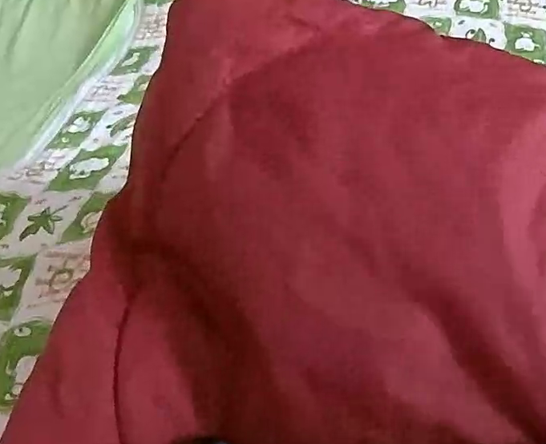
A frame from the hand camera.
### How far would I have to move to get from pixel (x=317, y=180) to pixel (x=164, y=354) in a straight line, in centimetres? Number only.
5.2

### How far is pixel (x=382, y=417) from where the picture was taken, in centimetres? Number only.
8.8

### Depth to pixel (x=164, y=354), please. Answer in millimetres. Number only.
109

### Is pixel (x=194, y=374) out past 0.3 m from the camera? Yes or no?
No.

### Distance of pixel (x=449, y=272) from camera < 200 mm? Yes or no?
Yes.

